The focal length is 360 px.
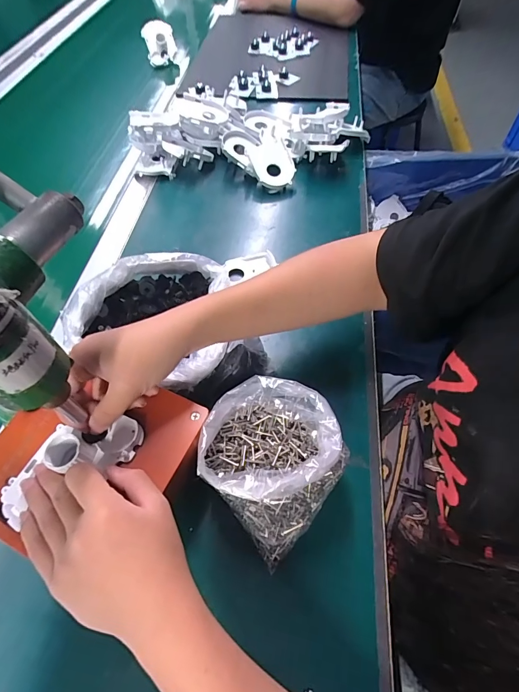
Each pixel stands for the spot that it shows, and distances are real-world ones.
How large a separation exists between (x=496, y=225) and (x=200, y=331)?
0.744 ft

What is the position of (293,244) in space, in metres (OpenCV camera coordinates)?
(0.048, -0.144, 0.513)

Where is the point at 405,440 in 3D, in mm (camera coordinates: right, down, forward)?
(149, 97, 367)

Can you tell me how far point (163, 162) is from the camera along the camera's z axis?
59.5 centimetres

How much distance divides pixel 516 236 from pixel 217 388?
0.928 feet

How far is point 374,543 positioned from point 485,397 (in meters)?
0.17

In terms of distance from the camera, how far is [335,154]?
0.56m

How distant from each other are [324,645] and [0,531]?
0.851 ft

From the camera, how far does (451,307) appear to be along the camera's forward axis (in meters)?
0.30

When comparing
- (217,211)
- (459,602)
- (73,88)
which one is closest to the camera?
(459,602)

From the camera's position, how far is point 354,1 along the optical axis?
31.82 inches

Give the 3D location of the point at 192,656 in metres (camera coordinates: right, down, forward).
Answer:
(-0.039, 0.182, 0.210)

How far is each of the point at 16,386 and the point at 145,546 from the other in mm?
124

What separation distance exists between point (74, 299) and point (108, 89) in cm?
78.8

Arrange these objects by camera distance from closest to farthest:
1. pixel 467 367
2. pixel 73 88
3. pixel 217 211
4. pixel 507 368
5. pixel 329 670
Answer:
pixel 507 368 < pixel 467 367 < pixel 329 670 < pixel 217 211 < pixel 73 88

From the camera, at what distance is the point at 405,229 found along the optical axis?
321 millimetres

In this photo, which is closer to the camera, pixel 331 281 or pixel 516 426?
pixel 516 426

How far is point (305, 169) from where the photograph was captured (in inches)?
23.91

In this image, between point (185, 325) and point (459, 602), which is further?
point (185, 325)

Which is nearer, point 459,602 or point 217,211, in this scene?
point 459,602

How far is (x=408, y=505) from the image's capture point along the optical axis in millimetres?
328

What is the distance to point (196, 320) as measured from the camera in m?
0.28

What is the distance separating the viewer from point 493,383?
221 mm
